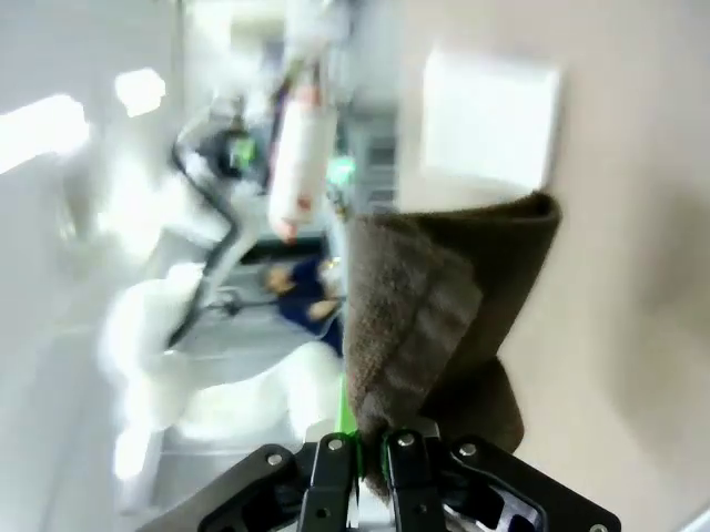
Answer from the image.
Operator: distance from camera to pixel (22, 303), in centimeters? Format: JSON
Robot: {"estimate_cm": 171.2}
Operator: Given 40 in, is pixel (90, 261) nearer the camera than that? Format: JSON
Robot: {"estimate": false}
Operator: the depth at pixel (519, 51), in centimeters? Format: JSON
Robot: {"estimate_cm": 32.1}
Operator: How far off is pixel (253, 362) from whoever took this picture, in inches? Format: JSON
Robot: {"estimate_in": 165.8}
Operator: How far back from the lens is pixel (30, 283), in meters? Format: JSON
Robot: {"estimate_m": 1.810}
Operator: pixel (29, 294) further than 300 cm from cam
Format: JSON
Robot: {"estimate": false}
